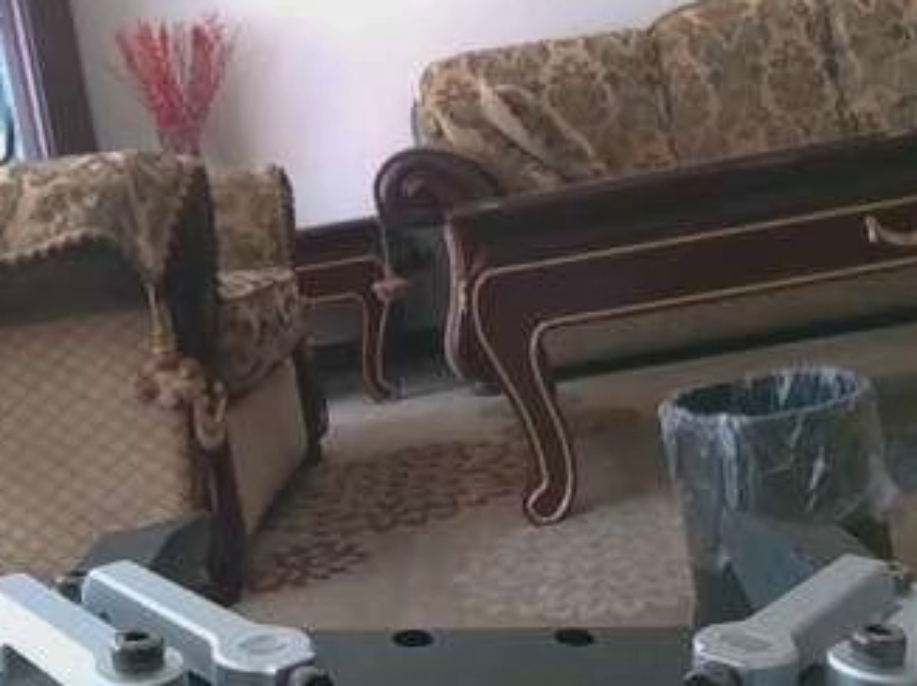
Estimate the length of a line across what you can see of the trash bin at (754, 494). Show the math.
Actual span ≈ 20.7 cm
Edge pixels: (682, 509), (883, 469)
Span in pixels = √((883 − 682)² + (509 − 469)²) = 205 px
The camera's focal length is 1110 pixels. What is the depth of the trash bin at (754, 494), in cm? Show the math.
Depth = focal length × actual span ÷ span in pixels = 1110 × 20.7 ÷ 205 = 112.1 cm
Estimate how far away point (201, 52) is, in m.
3.697
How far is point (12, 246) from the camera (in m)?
1.377
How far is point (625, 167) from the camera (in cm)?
319.7
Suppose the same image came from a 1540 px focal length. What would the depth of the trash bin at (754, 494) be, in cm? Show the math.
Depth = focal length × actual span ÷ span in pixels = 1540 × 20.7 ÷ 205 = 155.5 cm
